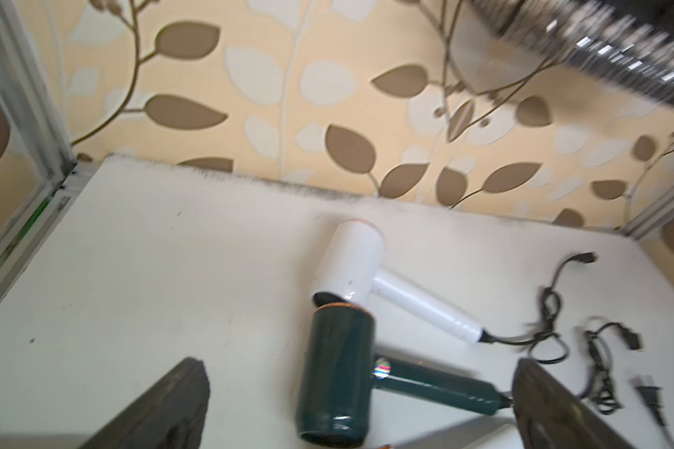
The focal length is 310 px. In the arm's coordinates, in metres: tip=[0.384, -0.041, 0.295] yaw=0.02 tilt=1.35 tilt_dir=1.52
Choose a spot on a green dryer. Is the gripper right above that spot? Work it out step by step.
Green dryer: pixel (340, 378)
Where the gripper would land: below the image
Error right in the image: about 0.047 m
Error up in the image: about 0.080 m
Image right, in the arm's axes = (cos(yaw), sin(yaw)) = (cos(0.02), sin(0.02)) = (1.000, 0.020)
Image up, in the arm's axes = (-sin(yaw), cos(yaw)) = (-0.020, 1.000)
Move = error right * image right + error up * image up = 0.047 * (1.000, 0.020) + 0.080 * (-0.020, 1.000) = (0.045, 0.081) m
New position = tip + move = (0.384, -0.041) + (0.045, 0.081) = (0.429, 0.040) m
Length of the move = sqrt(0.045^2 + 0.081^2) = 0.093 m
Lined up (within 0.02 m)? 0.093 >= 0.02, so no
